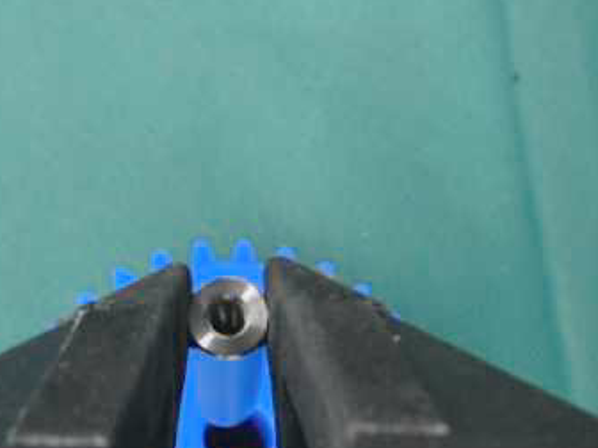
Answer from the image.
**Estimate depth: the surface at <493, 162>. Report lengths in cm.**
28.4 centimetres.

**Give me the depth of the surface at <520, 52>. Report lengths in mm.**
293 millimetres.

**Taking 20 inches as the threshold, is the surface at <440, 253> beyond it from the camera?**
Nope.

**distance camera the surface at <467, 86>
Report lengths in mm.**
289 millimetres.

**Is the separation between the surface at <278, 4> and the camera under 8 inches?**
Nope.

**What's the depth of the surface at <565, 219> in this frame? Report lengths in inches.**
11.1 inches.

